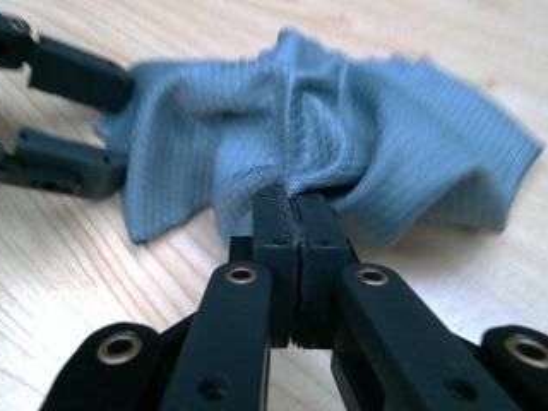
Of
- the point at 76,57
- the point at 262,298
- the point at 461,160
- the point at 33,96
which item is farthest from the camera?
the point at 33,96

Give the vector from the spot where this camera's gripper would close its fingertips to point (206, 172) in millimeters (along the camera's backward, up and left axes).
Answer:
(-20, 18, 27)

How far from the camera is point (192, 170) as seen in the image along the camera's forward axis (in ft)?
0.44

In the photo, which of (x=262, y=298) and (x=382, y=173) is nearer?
(x=262, y=298)

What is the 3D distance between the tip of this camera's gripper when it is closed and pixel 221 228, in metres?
0.03

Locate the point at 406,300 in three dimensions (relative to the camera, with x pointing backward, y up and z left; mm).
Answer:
(-65, -16, -23)

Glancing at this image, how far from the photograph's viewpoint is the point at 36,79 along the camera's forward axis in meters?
0.15

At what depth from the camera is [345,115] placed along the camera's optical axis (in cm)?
11.2

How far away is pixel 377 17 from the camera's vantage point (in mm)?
204

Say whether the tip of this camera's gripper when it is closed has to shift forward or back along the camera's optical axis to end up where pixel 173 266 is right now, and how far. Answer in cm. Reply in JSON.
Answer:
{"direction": "forward", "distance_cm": 2.2}

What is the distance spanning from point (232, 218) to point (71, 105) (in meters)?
0.12

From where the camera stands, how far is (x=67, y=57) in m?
0.15

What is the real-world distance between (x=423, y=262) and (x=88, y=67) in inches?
6.07

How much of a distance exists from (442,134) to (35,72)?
15.8 cm

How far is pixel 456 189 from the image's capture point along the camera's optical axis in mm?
99

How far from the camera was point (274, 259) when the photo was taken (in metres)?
0.08

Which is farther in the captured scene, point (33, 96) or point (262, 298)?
point (33, 96)

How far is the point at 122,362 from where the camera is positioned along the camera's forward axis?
0.05 m

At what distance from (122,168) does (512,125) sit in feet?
0.47

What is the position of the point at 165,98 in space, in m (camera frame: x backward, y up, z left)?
(-0.127, 0.037, 0.038)

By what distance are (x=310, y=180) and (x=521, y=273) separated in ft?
0.27

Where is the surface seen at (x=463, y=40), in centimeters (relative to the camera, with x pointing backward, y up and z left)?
(-19.1, 8.3, -9.5)

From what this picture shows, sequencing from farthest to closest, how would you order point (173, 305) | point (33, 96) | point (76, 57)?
point (33, 96) > point (76, 57) > point (173, 305)

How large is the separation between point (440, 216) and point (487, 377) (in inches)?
3.53

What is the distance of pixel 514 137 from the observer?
135 millimetres

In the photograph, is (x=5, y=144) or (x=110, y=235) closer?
(x=110, y=235)

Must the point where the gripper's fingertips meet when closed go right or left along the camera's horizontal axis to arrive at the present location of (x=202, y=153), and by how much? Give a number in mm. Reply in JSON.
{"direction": "left", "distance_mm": 28}
